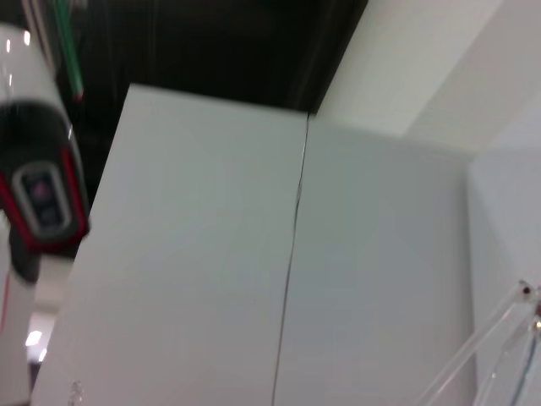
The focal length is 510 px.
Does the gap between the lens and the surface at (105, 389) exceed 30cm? yep
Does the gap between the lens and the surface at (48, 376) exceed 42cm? yep
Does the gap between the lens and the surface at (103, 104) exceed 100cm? yep
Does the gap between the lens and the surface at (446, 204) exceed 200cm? nope
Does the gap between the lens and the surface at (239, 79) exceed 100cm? yep
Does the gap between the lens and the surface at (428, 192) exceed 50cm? yep
